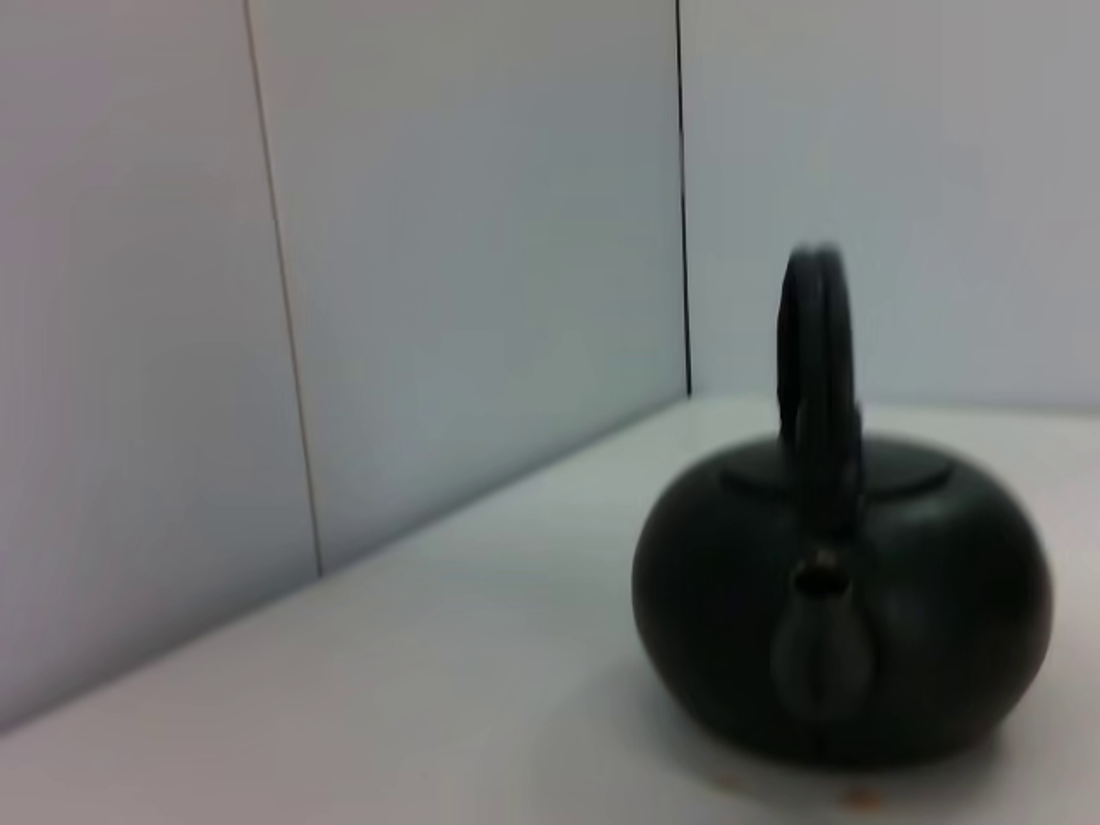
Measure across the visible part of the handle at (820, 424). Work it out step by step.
Physical size ≈ 9.0 cm
Opposite edges: (806, 249), (829, 533)
Size in pixels = √((829 - 806)² + (533 - 249)²) = 285 px
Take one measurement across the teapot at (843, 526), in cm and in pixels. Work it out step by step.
Physical size ≈ 11.7 cm
Opposite edges: (653, 662), (946, 454)
Size in pixels = √((946 - 653)² + (662 - 454)²) = 359 px
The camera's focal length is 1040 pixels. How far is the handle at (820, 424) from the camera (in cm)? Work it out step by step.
Depth = focal length × physical size / size in pixels = 1040 × 9.0 / 285 = 32.8 cm
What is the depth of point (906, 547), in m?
0.304
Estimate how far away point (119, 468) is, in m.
0.446
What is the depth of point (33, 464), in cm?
41.5
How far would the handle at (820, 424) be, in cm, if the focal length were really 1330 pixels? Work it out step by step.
Depth = focal length × physical size / size in pixels = 1330 × 9.0 / 285 = 42.0 cm
